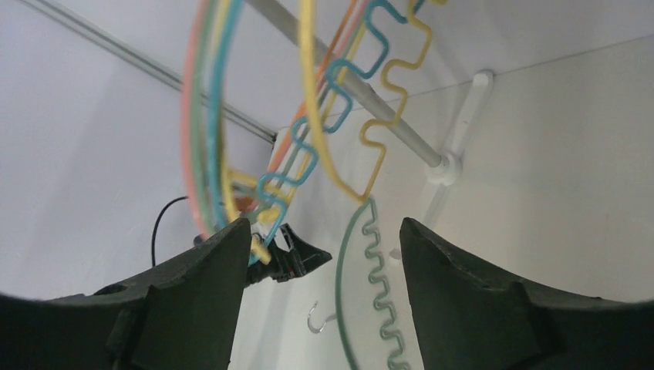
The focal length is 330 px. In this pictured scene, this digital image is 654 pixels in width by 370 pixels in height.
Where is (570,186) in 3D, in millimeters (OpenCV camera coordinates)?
(329, 1, 450)

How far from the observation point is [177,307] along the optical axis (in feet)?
0.247

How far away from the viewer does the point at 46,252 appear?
69.4 centimetres

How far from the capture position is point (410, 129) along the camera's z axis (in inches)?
18.89

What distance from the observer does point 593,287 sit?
39.4 cm

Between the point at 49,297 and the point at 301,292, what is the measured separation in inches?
20.94

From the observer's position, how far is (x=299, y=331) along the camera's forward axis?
680mm

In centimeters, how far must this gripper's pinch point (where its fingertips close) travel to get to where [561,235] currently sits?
42.4

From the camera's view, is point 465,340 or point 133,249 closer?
point 465,340

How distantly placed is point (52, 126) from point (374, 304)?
2.507 ft

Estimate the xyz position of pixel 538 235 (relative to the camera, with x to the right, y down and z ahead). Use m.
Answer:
(0.287, 0.069, 0.454)

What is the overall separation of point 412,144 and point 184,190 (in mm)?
662

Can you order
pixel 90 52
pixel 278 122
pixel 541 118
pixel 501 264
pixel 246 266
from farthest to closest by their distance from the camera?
pixel 278 122, pixel 90 52, pixel 541 118, pixel 501 264, pixel 246 266

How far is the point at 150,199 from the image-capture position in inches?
33.10

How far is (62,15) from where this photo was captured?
71.8 cm

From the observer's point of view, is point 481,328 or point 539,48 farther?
point 539,48

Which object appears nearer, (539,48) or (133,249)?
(539,48)

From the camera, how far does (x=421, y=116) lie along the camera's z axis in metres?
0.675

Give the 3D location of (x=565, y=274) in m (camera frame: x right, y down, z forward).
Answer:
(0.299, 0.113, 0.417)

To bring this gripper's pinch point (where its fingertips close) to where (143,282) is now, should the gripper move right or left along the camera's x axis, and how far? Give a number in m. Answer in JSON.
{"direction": "left", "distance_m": 0.043}

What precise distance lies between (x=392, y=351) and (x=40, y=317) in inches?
22.32

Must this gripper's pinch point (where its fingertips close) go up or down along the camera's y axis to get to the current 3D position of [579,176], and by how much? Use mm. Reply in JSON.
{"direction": "up", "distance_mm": 28}

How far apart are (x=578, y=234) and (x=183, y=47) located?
84.0 centimetres

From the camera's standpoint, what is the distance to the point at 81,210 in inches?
29.09

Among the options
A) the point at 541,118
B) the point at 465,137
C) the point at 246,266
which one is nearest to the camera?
the point at 246,266

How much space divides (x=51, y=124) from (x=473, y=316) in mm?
904

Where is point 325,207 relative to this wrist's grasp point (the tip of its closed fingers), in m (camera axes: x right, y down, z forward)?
(-0.009, 0.035, 0.622)
